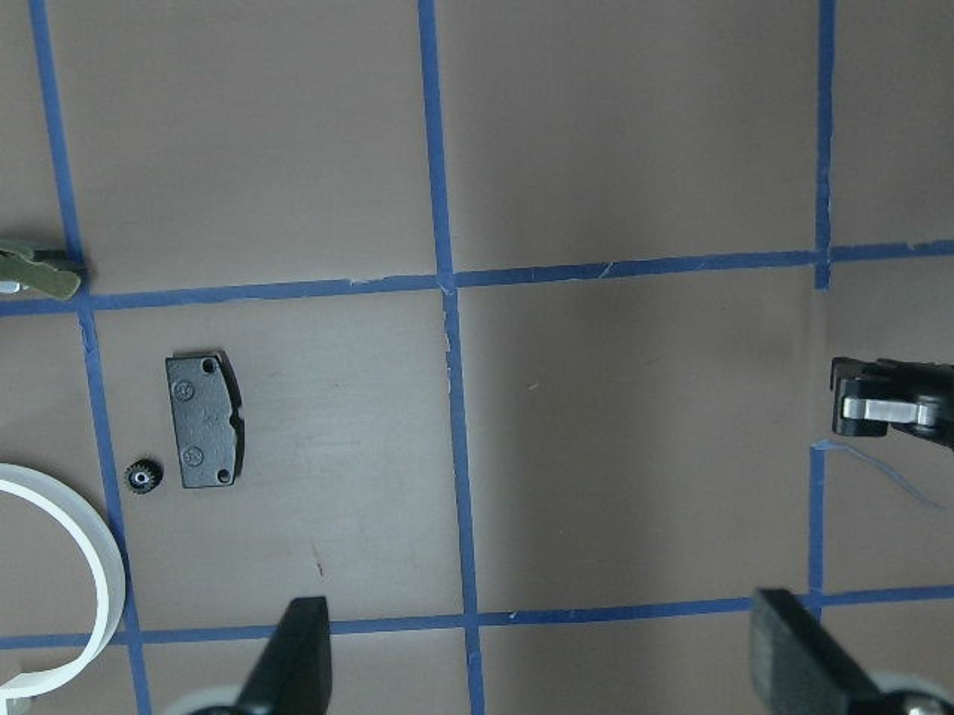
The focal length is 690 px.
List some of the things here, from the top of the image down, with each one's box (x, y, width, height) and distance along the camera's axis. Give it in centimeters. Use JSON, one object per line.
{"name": "green clip", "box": [0, 240, 83, 61], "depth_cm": 42.7}
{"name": "black metal plate", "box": [165, 352, 79, 137], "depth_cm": 45.4}
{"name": "small black gear", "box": [125, 459, 37, 36], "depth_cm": 46.6}
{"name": "white plastic ring", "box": [0, 463, 125, 252], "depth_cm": 45.8}

